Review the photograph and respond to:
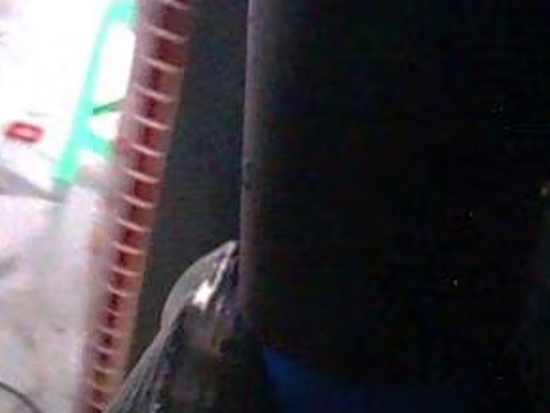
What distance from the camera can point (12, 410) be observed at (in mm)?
1045

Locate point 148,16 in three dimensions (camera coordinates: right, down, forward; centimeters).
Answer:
(-6.9, -10.3, 42.2)

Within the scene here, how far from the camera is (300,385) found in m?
0.065

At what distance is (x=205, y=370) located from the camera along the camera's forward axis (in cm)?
6.5

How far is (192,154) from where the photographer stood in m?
0.466

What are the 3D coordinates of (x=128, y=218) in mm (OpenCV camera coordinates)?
(-94, 8, 493)

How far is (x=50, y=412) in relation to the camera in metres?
1.054

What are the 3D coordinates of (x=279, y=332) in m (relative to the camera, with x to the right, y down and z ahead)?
(0.000, 0.011, 0.064)

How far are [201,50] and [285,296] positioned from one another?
375mm

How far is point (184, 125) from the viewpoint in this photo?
45.5 cm

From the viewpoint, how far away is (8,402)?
3.455 feet

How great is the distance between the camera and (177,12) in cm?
41.1

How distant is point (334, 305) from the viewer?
6.1cm
